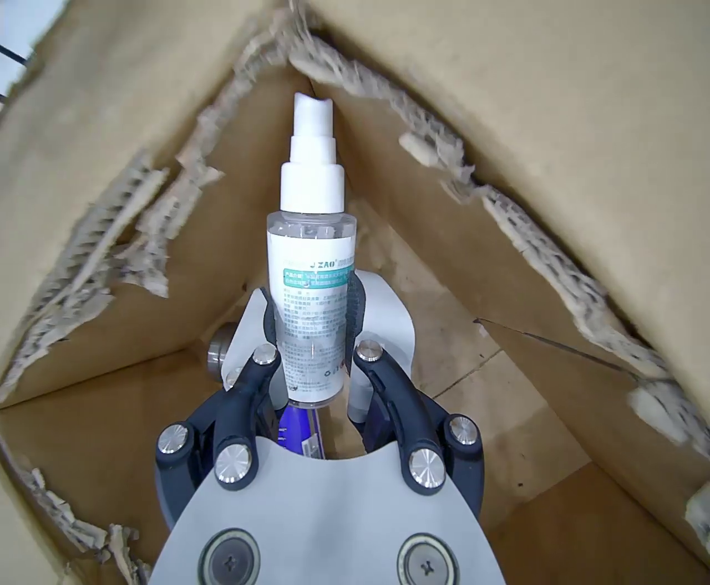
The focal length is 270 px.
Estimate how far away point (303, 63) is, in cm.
7.2
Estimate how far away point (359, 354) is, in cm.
7.9
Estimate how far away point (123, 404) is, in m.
0.166
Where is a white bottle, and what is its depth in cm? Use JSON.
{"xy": [309, 236], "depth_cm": 9.8}
